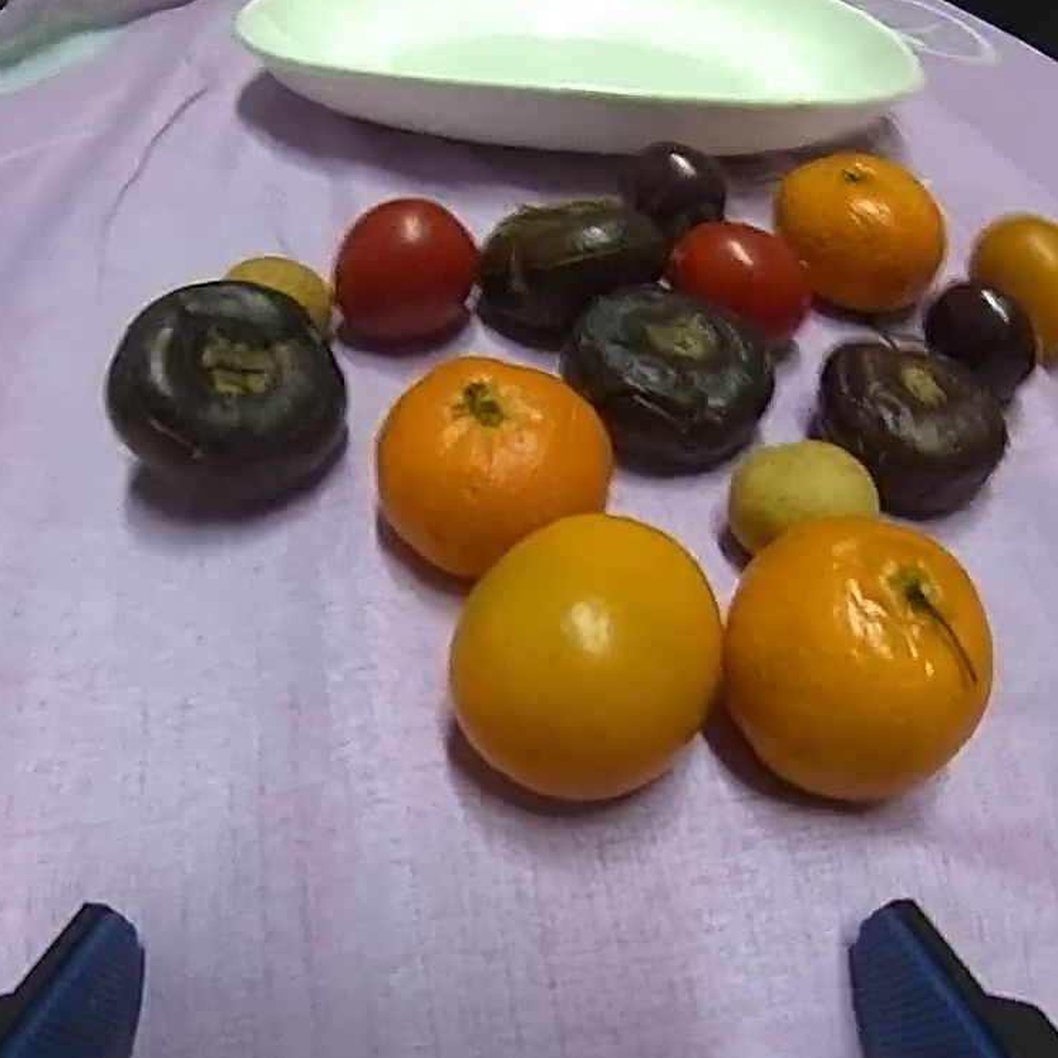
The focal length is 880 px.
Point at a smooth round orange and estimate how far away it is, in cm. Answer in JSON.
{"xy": [590, 636], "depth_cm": 10.5}
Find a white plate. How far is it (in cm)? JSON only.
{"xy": [559, 44], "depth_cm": 29.6}
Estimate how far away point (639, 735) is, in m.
0.106
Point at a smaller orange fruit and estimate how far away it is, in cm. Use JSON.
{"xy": [488, 450], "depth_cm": 12.9}
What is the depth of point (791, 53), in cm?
29.4
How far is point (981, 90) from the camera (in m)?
0.313
